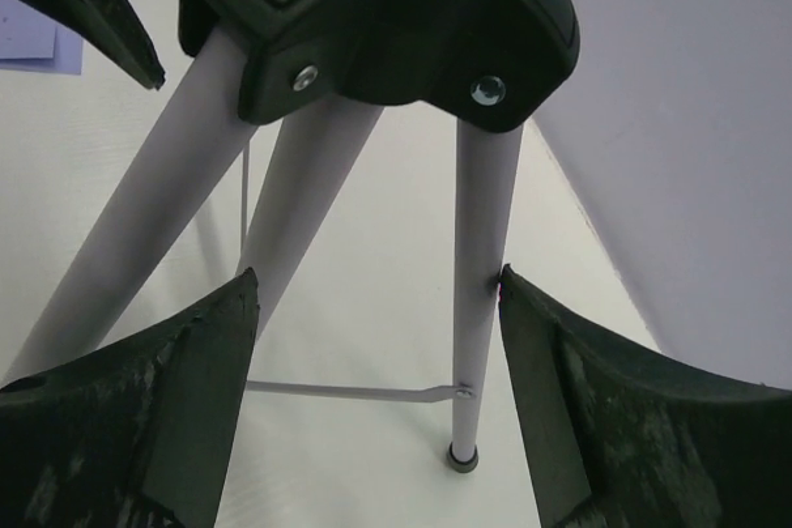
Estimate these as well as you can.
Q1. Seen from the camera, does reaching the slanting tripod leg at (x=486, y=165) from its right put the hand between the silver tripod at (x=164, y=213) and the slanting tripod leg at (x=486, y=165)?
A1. no

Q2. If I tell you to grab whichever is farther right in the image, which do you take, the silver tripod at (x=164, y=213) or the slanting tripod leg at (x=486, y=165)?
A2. the slanting tripod leg

